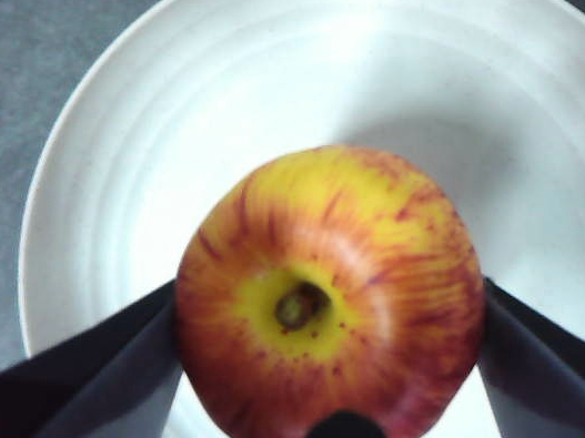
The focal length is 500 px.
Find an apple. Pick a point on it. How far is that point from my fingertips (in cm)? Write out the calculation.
Where the fingertips would meet: pixel (339, 284), depth ≈ 13.4 cm
Apple: pixel (329, 283), depth ≈ 9.3 cm
Ahead = object depth − fingertip depth = 9.3 − 13.4 = -4.1 cm
Right of the fingertips ≈ -0.2 cm
Down from the fingertips ≈ -0.8 cm
Straight-line distance = √(ahead² + right² + down²) = √((-4.1)² + (-0.2)² + (-0.8)²) = 4.2 cm
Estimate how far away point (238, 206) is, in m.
0.100
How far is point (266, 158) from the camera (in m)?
0.172
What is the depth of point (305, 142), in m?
0.170
